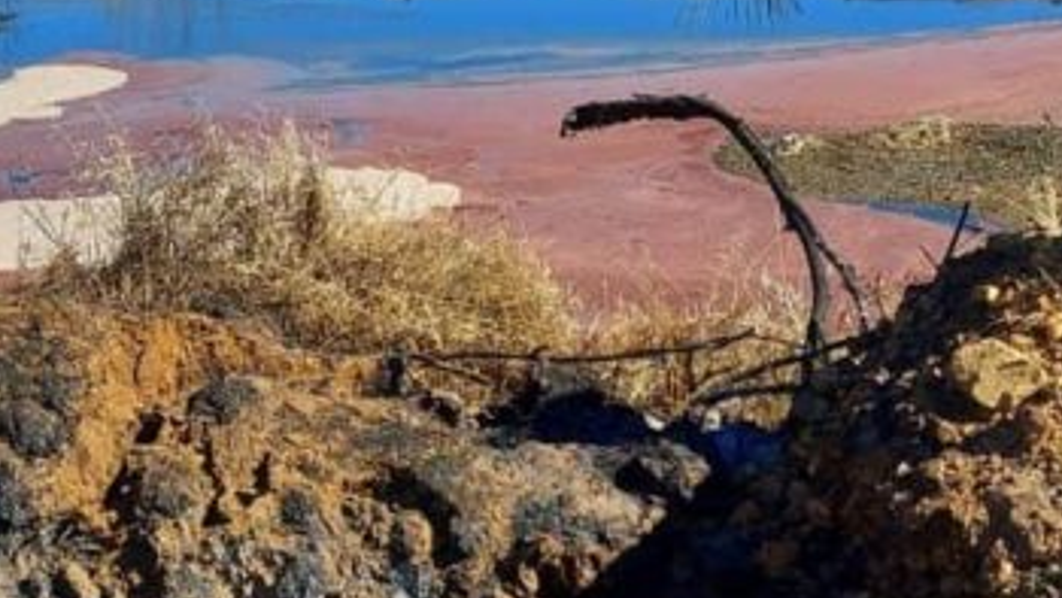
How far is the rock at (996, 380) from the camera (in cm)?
481.6
